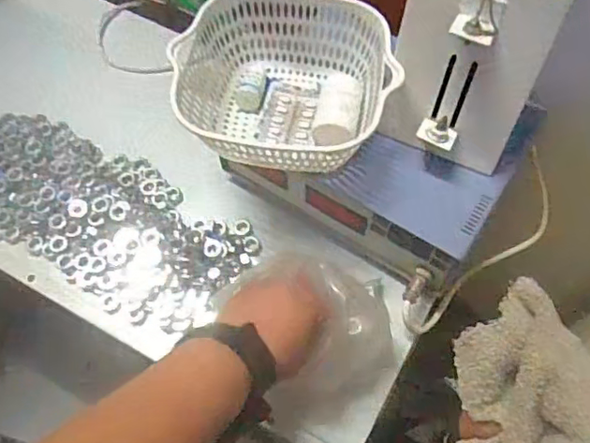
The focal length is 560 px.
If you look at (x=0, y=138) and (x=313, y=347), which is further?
(x=0, y=138)

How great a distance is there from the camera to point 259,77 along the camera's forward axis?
0.52m

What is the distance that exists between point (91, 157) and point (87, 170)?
0.062 feet

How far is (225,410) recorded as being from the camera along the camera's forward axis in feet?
1.08

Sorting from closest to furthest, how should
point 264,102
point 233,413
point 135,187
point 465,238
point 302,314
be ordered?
point 233,413
point 302,314
point 465,238
point 264,102
point 135,187

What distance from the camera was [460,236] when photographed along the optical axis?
1.489 ft

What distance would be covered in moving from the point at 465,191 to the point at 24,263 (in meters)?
0.42

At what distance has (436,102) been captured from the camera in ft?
1.51

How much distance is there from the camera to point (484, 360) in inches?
11.20

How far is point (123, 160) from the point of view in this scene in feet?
1.99

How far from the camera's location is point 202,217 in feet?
1.89

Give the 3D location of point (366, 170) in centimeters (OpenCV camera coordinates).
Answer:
(6.1, -4.3, 47.8)

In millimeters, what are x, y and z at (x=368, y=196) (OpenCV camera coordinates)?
(61, -21, 466)

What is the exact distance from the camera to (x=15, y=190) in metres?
0.58

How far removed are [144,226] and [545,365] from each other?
1.247 feet

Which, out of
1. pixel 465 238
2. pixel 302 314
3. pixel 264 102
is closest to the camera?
pixel 302 314

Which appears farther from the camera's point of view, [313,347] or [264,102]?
[264,102]

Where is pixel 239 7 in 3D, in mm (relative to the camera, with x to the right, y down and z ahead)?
(-48, -185, 493)

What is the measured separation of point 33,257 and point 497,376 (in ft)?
1.49

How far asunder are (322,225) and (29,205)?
0.953ft

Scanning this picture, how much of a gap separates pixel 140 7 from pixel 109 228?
13.29 inches

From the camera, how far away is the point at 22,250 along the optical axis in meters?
0.57
